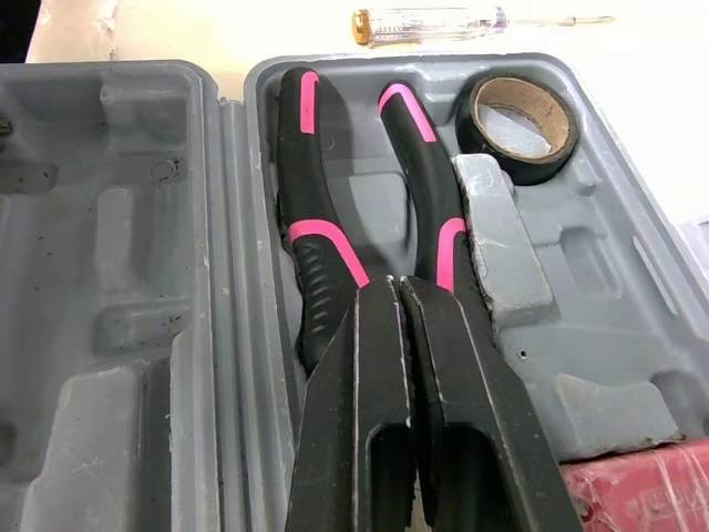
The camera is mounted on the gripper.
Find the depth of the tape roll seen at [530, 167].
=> 0.13 m
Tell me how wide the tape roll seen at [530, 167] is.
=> 0.04 m
